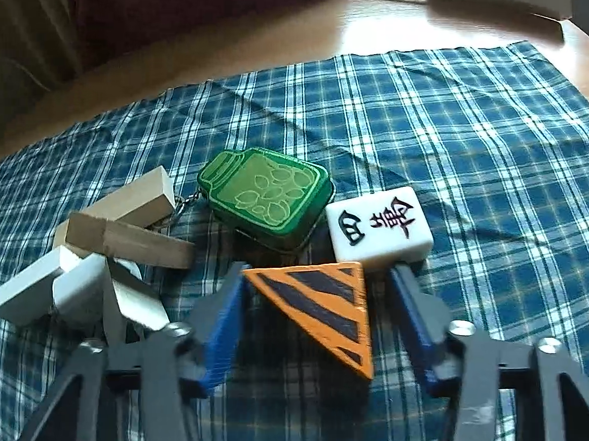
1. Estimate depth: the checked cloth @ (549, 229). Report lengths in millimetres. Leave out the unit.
124
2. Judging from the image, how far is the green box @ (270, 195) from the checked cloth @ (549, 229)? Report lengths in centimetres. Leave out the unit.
13.7
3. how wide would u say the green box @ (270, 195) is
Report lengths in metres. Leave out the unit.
0.041
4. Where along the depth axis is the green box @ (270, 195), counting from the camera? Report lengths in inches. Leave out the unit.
5.3
